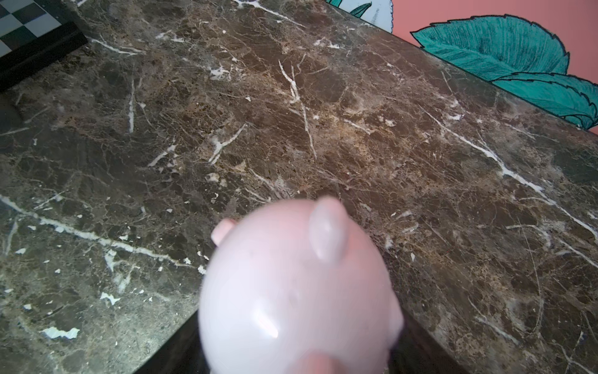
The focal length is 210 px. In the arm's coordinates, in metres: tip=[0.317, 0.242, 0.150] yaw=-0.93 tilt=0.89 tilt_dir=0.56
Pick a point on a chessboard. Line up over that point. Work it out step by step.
Chessboard: at (53, 29)
Spot straight below the gripper: (285, 301)
Gap right in the image ≈ -0.317 m
Gap up in the image ≈ 0.304 m
Image right, in the arm's axes = (cos(yaw), sin(yaw)) = (cos(-0.93), sin(-0.93)) = (0.598, -0.802)
Image up, in the arm's axes = (-sin(yaw), cos(yaw)) = (0.802, 0.598)
Move = gap right × image right + gap up × image up = -0.317 × (0.598, -0.802) + 0.304 × (0.802, 0.598) = (0.054, 0.436) m
Goal = tip + move = (0.317, 0.242) + (0.054, 0.436) = (0.371, 0.678) m
Distance to move = √(0.054² + 0.436²) = 0.439 m
Lined up before the move (within 0.02 m)? 0.439 ≥ 0.02, so no
